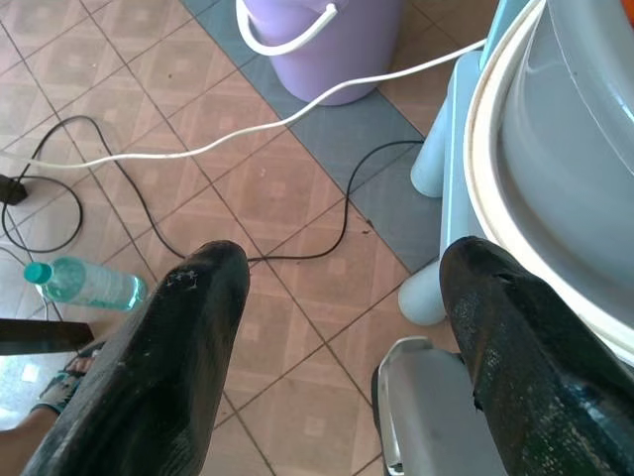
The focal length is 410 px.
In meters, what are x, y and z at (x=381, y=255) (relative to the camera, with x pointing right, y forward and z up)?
(0.110, 0.710, -0.030)

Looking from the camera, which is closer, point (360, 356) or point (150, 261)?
point (360, 356)

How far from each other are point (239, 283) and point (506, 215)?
189 mm

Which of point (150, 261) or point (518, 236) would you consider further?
point (150, 261)

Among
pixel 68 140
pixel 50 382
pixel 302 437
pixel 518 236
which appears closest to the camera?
pixel 518 236

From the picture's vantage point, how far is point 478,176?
25.4cm

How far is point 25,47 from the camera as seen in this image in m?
0.942

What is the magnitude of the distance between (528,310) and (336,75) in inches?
27.41

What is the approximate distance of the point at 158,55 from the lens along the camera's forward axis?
891 mm

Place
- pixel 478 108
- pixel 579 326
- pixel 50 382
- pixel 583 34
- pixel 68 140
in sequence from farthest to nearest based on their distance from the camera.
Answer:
pixel 68 140 > pixel 50 382 > pixel 478 108 > pixel 583 34 > pixel 579 326

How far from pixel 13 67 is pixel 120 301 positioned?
673mm

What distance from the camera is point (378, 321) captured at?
680 mm

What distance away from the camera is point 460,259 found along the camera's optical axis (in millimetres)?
88

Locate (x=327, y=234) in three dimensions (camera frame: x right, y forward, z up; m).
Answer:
(0.014, 0.734, 0.007)

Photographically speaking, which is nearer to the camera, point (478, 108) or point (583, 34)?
point (583, 34)

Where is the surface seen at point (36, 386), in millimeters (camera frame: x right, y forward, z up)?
(-525, 740, -273)

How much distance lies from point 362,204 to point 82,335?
567 mm

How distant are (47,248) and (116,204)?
16.7 centimetres

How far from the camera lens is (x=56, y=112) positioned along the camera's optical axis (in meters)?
0.890

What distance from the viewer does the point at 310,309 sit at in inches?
27.64

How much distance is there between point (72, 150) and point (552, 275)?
0.945m

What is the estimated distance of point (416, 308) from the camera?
2.034ft

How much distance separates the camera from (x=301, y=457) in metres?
0.641
